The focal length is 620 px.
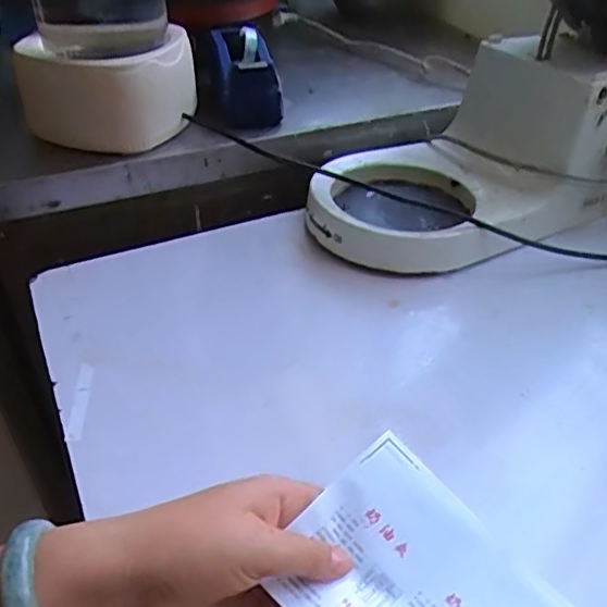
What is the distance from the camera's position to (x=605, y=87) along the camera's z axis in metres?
0.59

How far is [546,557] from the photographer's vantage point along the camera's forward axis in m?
0.37

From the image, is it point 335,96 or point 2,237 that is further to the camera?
point 335,96

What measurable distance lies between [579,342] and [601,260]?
13.5 centimetres

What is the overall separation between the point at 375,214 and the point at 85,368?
0.33 metres

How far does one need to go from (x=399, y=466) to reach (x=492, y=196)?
36.7 cm

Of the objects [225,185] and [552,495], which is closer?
[552,495]

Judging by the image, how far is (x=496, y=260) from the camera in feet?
2.01

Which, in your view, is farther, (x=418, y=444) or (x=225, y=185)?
(x=225, y=185)

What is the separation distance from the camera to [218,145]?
67.3 centimetres

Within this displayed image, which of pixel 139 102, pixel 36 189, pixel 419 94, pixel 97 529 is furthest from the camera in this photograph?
pixel 419 94

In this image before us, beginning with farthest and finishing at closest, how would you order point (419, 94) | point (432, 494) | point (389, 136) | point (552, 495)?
point (419, 94)
point (389, 136)
point (552, 495)
point (432, 494)

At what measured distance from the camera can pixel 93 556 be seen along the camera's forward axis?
0.29 m

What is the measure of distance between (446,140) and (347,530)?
53.9cm

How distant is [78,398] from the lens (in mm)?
469

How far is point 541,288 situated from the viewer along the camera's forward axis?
1.909 feet

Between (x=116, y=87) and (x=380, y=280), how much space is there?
30.9 cm

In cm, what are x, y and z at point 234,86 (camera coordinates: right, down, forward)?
(-7.6, -23.8, 68.3)

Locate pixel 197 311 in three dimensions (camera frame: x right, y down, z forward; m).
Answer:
(-0.101, 0.008, 0.593)

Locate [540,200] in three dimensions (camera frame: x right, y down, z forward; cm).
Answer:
(23.8, -10.3, 62.6)

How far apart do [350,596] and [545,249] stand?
1.416 feet

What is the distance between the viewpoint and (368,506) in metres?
0.35

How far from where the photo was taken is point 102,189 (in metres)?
0.62
